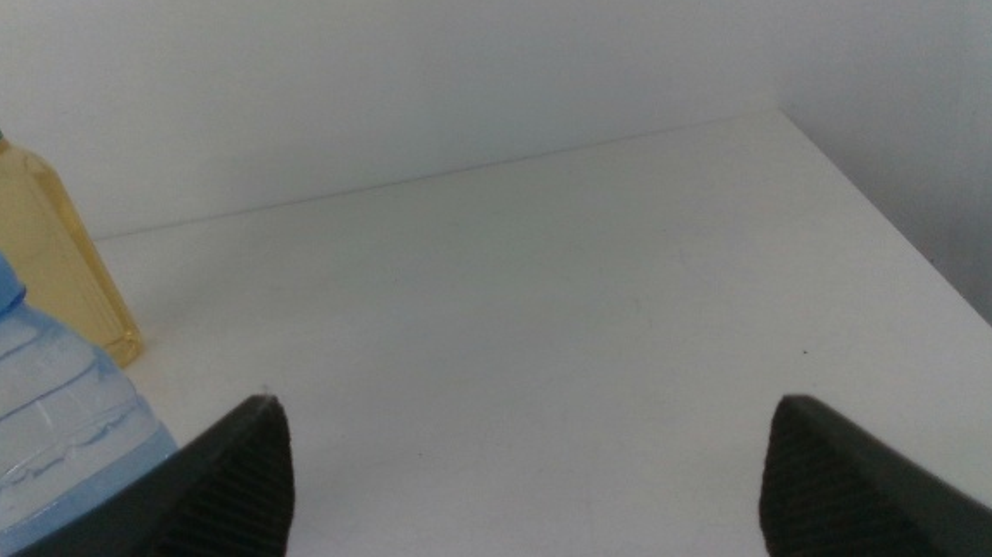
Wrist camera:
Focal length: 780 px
Question: Given the gripper's current pointing direction, how far ahead of the fingertips is the yellow juice bottle @ (12, 219), in mm?
Answer: 291

Question: Lateral shift needed to align the end effector with the yellow juice bottle @ (12, 219), in mm? Count right as positive.
Answer: -257

